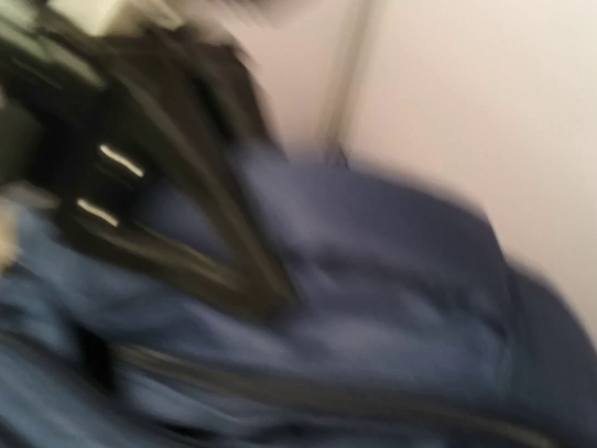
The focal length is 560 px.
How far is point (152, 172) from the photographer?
16.4cm

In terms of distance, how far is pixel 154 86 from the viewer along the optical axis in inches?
6.10

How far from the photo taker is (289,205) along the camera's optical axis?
0.550 feet

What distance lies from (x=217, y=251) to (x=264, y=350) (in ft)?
0.113

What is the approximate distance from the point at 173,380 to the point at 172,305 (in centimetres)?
2.6

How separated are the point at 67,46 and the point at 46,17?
0.040 m

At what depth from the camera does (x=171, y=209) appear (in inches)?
6.64

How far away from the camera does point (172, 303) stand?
0.586ft

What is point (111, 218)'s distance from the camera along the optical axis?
0.169 metres

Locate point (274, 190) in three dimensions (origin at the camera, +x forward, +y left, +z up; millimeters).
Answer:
(168, 7, 10)

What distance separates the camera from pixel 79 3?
0.571 ft

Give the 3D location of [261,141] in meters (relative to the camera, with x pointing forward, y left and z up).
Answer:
(0.188, 0.012, 0.028)

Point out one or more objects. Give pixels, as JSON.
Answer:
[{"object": "bag", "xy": [378, 339]}]

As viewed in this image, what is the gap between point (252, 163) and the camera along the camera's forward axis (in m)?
0.170
